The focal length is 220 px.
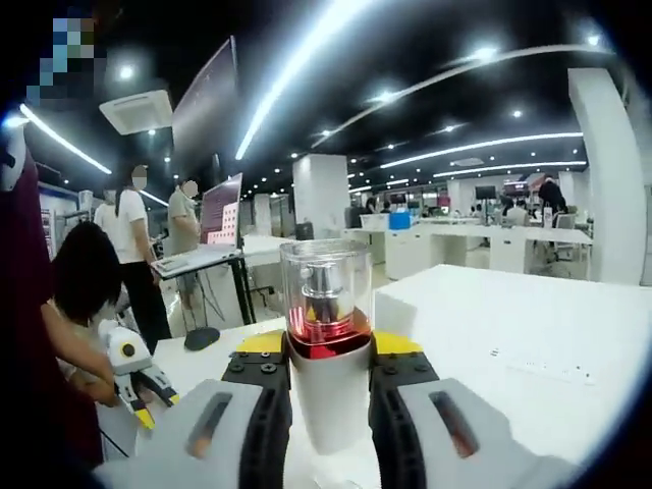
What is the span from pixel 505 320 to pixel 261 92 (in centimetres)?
314.3

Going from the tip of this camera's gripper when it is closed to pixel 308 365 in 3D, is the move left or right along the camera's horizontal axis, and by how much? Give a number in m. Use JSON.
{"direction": "left", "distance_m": 0.022}

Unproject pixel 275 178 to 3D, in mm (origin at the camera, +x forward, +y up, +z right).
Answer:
(5186, 1527, -1385)

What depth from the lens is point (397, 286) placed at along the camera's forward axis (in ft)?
2.414

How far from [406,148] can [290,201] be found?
3.186m

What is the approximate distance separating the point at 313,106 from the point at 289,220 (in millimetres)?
2974

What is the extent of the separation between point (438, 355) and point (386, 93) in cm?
328.7

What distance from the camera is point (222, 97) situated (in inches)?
18.31

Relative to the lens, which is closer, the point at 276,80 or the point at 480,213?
the point at 276,80

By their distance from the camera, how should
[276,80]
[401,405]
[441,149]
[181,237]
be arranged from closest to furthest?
[401,405] → [181,237] → [276,80] → [441,149]

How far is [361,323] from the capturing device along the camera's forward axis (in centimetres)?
9.2

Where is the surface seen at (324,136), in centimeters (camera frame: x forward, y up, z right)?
(394.4, 205.2, -11.7)

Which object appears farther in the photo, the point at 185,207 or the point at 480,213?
the point at 480,213

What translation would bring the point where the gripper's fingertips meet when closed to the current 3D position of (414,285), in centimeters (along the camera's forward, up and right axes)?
(59.6, -11.3, 29.0)

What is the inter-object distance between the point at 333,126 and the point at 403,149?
2061 millimetres

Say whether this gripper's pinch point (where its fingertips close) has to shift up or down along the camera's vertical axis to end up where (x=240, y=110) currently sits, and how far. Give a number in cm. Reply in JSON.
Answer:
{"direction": "up", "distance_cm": 39.2}

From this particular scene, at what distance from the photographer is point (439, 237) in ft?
8.084

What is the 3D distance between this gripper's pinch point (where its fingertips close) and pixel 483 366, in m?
0.326

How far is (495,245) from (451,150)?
11.760 feet

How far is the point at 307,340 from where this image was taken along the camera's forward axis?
0.088 metres

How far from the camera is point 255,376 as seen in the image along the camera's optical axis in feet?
0.202

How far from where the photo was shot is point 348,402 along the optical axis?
0.094 m

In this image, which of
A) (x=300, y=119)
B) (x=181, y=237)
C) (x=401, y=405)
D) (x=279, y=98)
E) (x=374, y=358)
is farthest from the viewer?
(x=300, y=119)

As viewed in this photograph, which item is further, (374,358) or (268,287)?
(268,287)

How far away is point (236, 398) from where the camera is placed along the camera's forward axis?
0.047 m

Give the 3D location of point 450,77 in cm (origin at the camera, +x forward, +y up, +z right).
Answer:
(193.7, 216.5, 161.5)

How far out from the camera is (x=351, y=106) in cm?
297.2
